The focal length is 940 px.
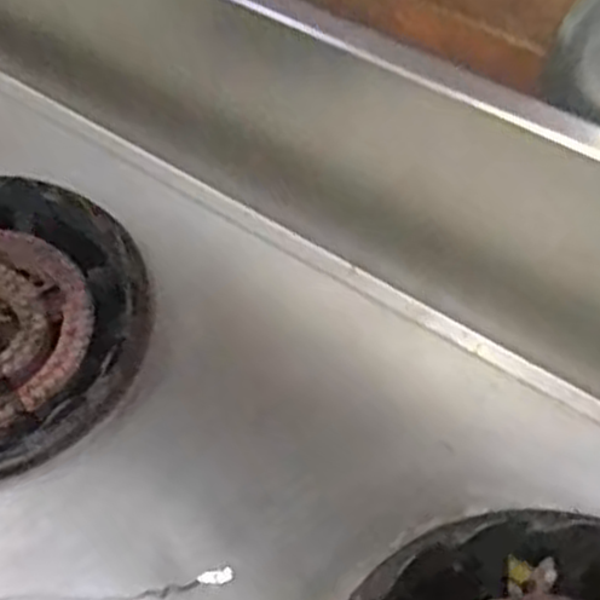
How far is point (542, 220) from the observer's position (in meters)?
0.824

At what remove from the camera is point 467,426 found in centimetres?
75.1

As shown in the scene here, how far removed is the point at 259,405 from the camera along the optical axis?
0.743 meters

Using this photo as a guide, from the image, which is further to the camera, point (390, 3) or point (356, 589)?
point (390, 3)

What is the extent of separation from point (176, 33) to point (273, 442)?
0.630 m

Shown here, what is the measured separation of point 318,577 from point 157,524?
126 mm

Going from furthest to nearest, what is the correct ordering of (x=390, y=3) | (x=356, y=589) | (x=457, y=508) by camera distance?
(x=390, y=3), (x=457, y=508), (x=356, y=589)

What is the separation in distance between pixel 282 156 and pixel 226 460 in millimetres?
548

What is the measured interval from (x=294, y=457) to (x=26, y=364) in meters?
0.250

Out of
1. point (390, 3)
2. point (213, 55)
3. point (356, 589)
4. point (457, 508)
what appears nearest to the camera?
point (356, 589)

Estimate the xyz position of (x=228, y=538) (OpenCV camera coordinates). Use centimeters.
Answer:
(-5.4, 17.8, 68.9)

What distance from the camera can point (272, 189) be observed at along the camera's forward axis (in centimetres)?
121.7

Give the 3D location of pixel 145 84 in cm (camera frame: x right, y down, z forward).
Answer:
(-20.5, -28.5, 124.8)

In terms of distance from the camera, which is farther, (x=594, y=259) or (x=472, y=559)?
(x=594, y=259)

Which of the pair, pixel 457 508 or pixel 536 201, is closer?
pixel 457 508

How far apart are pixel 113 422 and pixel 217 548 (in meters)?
0.138

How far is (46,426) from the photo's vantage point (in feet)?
2.389

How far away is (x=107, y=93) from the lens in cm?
128.2

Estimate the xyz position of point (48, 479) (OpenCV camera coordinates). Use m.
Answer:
(-0.196, 0.141, 0.712)

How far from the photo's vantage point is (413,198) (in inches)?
38.32

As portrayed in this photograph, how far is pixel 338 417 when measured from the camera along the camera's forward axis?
29.23 inches

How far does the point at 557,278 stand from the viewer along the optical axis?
2.814 ft

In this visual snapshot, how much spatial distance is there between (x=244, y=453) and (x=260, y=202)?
566 millimetres
